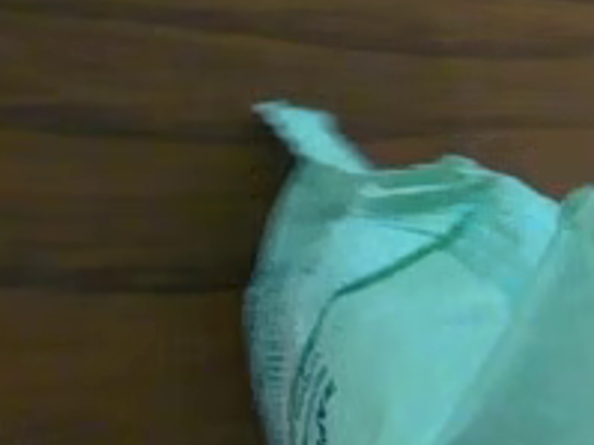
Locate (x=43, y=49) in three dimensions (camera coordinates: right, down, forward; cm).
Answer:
(-2.5, -1.8, 10.5)

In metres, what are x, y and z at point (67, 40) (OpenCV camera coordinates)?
(-0.023, -0.019, 0.106)

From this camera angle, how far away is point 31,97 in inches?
4.14

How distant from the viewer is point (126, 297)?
4.37 inches

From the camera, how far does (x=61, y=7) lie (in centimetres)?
10.6

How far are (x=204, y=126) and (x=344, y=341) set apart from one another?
37 mm

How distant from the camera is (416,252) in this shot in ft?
0.291

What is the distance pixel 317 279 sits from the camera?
97mm

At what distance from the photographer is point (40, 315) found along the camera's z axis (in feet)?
0.352

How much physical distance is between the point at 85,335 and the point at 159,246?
0.042ft

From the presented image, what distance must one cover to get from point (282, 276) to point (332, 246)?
0.011 metres

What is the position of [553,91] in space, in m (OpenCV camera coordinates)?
(0.037, -0.019, 0.135)

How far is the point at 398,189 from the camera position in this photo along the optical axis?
97 mm

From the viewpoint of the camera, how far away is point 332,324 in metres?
0.090

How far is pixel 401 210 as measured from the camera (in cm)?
9.4
